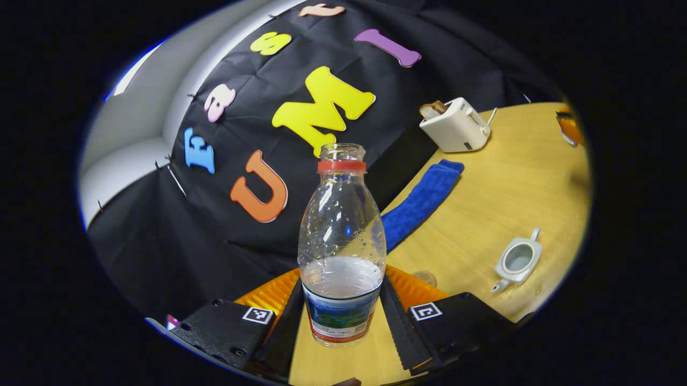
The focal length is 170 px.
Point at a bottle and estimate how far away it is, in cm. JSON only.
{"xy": [342, 240], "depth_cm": 9.4}
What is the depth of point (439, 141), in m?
0.49
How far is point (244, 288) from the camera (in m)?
0.59
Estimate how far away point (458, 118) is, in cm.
33.3
